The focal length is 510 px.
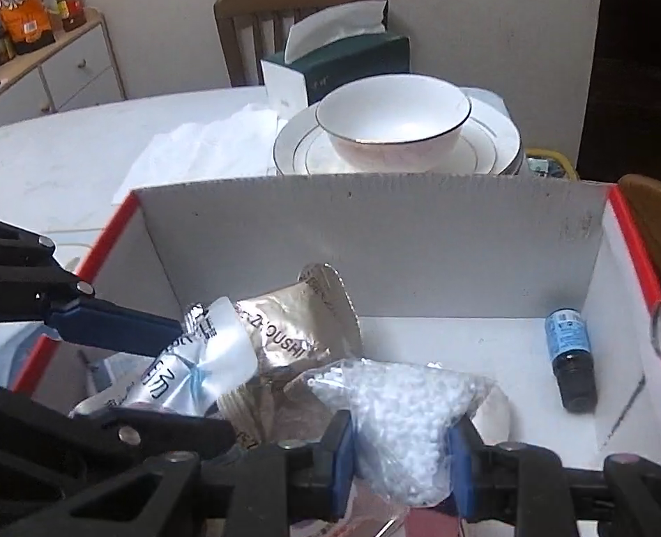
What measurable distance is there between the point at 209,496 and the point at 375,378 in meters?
0.07

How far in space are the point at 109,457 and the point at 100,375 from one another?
130 millimetres

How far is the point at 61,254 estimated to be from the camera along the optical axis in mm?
458

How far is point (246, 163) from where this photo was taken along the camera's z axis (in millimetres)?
515

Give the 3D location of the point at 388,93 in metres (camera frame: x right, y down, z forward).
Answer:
(0.044, -0.145, 0.412)

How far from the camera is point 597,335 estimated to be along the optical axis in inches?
10.57

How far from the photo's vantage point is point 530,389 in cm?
28.4

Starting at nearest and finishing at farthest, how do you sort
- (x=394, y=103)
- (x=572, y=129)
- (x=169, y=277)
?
(x=169, y=277)
(x=394, y=103)
(x=572, y=129)

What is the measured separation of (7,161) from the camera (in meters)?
0.67

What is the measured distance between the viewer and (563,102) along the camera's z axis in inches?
48.26

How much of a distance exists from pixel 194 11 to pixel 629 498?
143.5 centimetres

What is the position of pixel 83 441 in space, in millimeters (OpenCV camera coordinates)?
(-68, 45, 123)

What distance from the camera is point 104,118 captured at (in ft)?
2.28

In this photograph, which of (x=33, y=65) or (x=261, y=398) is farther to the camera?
(x=33, y=65)

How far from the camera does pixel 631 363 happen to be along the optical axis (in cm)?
20.9

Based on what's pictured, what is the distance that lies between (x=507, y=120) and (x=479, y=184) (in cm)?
19.6

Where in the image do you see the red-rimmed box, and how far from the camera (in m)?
(629, 244), 0.217 m

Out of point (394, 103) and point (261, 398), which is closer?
point (261, 398)
